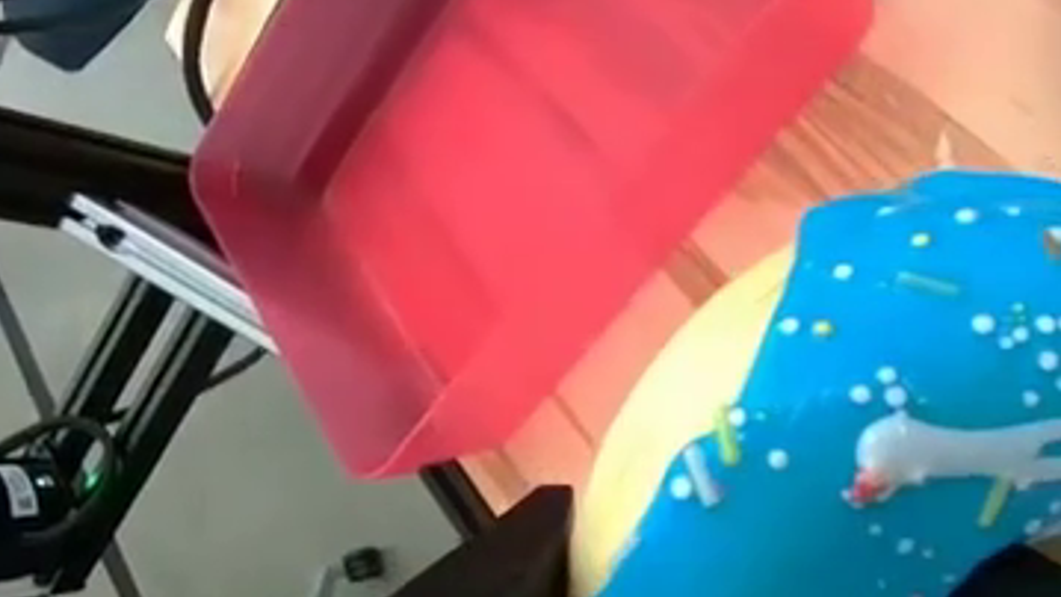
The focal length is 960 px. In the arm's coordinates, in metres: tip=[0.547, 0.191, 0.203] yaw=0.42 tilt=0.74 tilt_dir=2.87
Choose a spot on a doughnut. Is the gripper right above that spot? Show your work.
Doughnut: at (979, 376)
Going straight down, the gripper lands at: (736, 528)
Gap right in the picture: about 0.033 m
Gap up in the picture: about 0.015 m
Picture right, in the arm's axes = (cos(yaw), sin(yaw)) = (cos(0.42), sin(0.42)) = (0.913, 0.408)
Picture up, in the arm's axes = (-sin(yaw), cos(yaw)) = (-0.408, 0.913)
Move = gap right * picture right + gap up * picture up = 0.033 * (0.913, 0.408) + 0.015 * (-0.408, 0.913) = (0.024, 0.027) m
Target = tip + move = (0.547, 0.191) + (0.024, 0.027) = (0.571, 0.218) m
Distance to move = sqrt(0.024^2 + 0.027^2) = 0.036 m
Lined up (within 0.02 m)? 0.036 >= 0.02, so no
